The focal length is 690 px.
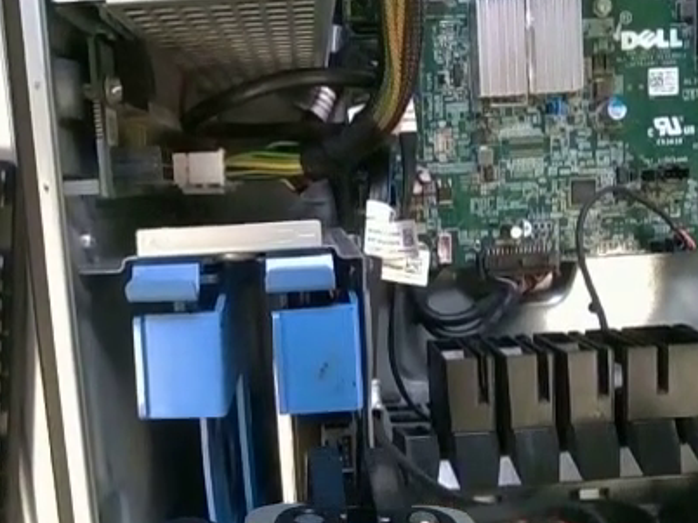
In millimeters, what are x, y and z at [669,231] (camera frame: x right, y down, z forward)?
(141, -13, 312)

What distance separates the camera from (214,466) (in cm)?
19.3

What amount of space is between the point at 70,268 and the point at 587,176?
0.232 m

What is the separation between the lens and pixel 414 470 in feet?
0.712

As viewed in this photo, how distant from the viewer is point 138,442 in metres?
0.192

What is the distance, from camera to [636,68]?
11.89 inches

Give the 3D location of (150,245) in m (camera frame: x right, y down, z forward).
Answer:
(-0.048, -0.004, 0.161)

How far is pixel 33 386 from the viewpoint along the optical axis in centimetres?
32.3

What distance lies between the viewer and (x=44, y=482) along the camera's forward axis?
0.328m

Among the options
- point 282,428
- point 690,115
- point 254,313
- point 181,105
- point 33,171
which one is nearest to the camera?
point 33,171

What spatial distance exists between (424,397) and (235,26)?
19.3 centimetres

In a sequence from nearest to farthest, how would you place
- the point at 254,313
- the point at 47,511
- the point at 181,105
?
1. the point at 254,313
2. the point at 181,105
3. the point at 47,511

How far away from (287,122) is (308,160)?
7.0 centimetres

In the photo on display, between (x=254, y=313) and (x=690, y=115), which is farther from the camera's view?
(x=690, y=115)

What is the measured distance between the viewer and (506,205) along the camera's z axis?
0.306 metres

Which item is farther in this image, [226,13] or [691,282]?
[691,282]

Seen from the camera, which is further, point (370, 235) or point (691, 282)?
point (691, 282)

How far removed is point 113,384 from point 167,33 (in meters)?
0.094

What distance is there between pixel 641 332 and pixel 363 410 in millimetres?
134

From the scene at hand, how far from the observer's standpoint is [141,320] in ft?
0.532

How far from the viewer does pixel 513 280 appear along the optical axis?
30.4cm

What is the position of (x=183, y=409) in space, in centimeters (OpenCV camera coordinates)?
(-4.1, 3.6, 16.6)

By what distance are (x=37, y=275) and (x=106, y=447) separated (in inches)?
1.87
